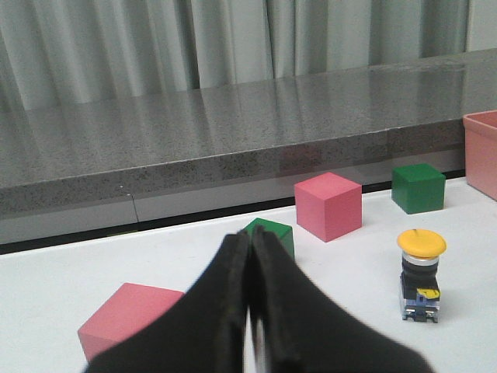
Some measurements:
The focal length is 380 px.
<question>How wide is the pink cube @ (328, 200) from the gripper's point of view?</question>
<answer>8.2 cm</answer>
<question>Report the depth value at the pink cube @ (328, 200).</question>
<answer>45.1 cm</answer>
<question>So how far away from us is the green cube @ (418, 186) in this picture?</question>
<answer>49.3 cm</answer>
